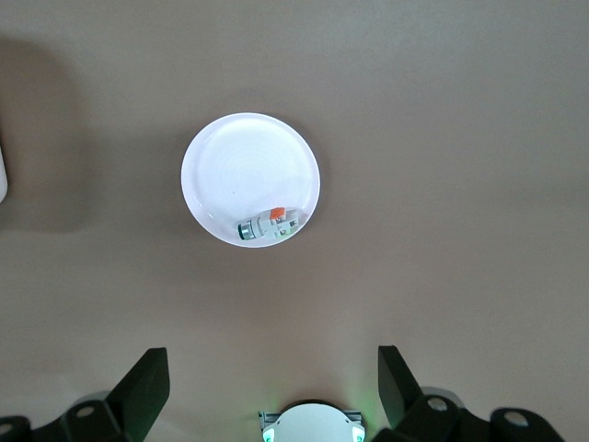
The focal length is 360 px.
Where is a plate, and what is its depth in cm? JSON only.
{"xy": [248, 166], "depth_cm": 47.5}
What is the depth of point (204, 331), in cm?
58.7
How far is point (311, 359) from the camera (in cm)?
60.5
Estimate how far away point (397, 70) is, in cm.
43.2
